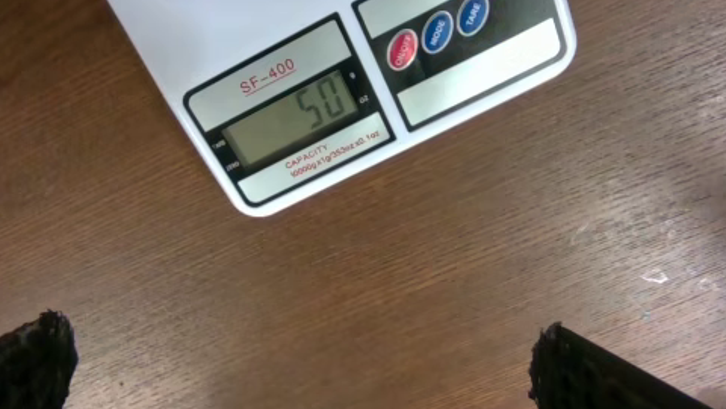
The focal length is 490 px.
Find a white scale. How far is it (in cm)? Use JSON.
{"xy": [333, 35], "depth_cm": 18.5}
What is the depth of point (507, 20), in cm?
18.5
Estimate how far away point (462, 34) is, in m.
0.186
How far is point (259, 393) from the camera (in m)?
0.254
